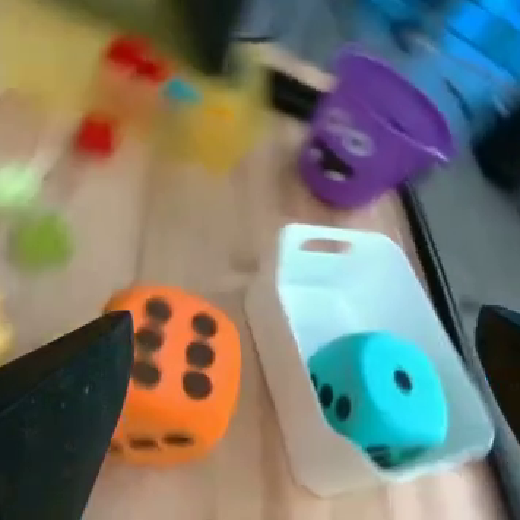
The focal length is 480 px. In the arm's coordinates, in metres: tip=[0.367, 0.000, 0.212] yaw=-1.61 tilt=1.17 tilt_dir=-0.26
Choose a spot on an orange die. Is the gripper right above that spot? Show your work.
Orange die: at (174, 376)
Spot straight below the gripper: below the picture
Gap right in the picture ≈ 0.006 m
Gap up in the picture ≈ 0.061 m
Picture right, in the arm's axes = (cos(yaw), sin(yaw)) = (cos(-1.61), sin(-1.61)) = (-0.039, -0.999)
Picture up, in the arm's axes = (-sin(yaw), cos(yaw)) = (0.999, -0.039)
Move = gap right × picture right + gap up × picture up = 0.006 × (-0.039, -0.999) + 0.061 × (0.999, -0.039) = (0.061, -0.008) m
Target = tip + move = (0.367, 0.000) + (0.061, -0.008) = (0.428, -0.008) m
Distance to move = √(0.061² + (-0.008)²) = 0.062 m
Lined up (within 0.02 m)? 0.062 ≥ 0.02, so no
